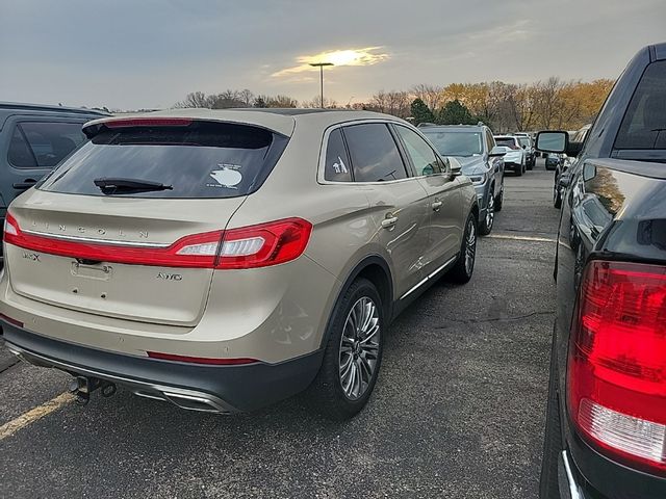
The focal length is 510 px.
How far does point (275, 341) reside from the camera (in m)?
2.24

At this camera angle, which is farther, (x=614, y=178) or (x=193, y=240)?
(x=193, y=240)

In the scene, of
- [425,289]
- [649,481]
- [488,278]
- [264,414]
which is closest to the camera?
[649,481]

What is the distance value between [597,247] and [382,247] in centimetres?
188

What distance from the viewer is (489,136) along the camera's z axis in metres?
9.71

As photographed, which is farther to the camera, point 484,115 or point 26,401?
point 484,115

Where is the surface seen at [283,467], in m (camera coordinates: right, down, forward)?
(-0.25, 1.11, 2.59)

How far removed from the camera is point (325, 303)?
2504mm

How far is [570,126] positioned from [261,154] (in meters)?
72.9

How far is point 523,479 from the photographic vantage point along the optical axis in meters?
2.46

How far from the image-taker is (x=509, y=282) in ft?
18.4

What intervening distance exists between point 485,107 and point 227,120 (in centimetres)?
7798

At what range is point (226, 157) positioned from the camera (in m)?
2.48

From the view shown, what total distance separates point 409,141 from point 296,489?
2.77m

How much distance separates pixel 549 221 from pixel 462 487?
8310mm

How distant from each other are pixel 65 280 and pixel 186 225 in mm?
756

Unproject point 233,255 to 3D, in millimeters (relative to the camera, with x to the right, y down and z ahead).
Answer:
(-413, 24, 2123)

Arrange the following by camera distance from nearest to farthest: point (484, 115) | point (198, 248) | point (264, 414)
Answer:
1. point (198, 248)
2. point (264, 414)
3. point (484, 115)

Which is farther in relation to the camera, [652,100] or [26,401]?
[26,401]

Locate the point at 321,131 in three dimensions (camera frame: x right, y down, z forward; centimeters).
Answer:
(-7, -67, 288)

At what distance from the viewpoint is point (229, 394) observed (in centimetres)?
219

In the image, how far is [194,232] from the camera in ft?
7.04

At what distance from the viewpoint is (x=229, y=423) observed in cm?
296
